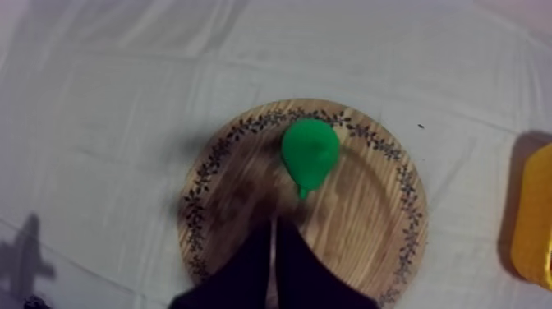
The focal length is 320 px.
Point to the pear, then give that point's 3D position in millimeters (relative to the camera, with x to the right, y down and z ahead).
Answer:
(310,151), at (26, -4, 333)

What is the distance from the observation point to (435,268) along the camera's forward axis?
364mm

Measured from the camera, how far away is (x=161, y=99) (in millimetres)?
410

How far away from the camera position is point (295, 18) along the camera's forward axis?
16.67 inches

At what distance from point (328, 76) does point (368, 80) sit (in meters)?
0.053

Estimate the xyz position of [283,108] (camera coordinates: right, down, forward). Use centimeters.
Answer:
(-0.2, -5.9, 39.3)

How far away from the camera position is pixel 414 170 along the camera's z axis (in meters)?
0.372

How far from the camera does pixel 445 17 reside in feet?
1.380

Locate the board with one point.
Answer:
[370, 214]

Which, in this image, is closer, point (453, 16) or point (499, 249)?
point (499, 249)

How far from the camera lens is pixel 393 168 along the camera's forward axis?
0.376 metres

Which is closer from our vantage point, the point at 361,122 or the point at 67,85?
the point at 361,122

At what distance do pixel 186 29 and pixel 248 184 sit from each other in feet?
0.806

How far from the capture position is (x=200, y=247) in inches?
14.66

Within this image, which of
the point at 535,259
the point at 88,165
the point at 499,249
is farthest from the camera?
the point at 88,165

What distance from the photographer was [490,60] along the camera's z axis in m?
0.408

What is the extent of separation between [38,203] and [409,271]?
1.808 feet

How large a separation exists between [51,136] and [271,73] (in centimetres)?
36.3

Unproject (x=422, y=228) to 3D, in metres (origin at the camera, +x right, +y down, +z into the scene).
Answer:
(0.168, 0.090, 0.360)
